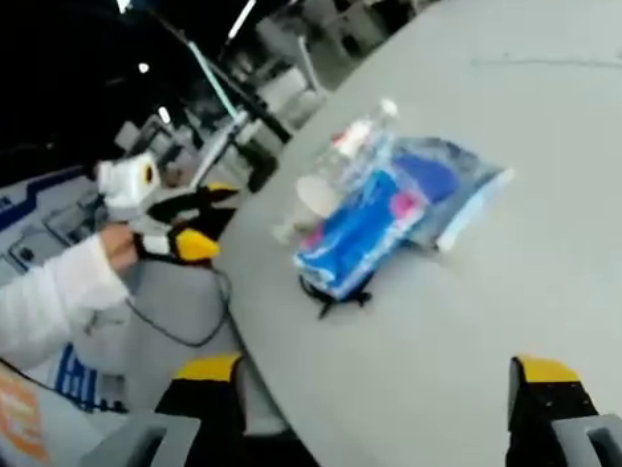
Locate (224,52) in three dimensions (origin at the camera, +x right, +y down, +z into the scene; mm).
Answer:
(-1652, -3036, 3956)

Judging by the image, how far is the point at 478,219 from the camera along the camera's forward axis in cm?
21.9

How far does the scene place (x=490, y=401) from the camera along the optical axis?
13.5cm

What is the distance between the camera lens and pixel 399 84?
0.482 meters

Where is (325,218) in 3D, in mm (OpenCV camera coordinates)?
(18, -18, 339)

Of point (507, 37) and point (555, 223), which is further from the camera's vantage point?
point (507, 37)

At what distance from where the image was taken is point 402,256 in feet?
0.857

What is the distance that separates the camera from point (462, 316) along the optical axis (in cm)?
18.6

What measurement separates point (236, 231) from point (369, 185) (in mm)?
438

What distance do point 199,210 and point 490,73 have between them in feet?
1.571

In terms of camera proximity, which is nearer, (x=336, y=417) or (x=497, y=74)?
(x=336, y=417)

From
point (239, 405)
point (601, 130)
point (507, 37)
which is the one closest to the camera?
point (239, 405)

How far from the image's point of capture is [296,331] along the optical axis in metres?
0.314

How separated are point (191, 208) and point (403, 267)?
0.298 meters

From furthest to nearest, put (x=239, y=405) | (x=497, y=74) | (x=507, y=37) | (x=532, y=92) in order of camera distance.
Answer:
(x=507, y=37), (x=497, y=74), (x=532, y=92), (x=239, y=405)

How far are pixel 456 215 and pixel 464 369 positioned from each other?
4.84 inches

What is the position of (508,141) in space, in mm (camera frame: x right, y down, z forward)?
(204, -101, 232)

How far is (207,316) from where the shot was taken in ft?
1.548

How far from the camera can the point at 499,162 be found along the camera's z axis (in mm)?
229

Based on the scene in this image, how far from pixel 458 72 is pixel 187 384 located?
0.517m

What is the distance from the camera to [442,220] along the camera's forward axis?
23.1 centimetres

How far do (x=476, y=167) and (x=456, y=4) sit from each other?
0.832 m

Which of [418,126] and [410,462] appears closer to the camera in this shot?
[410,462]
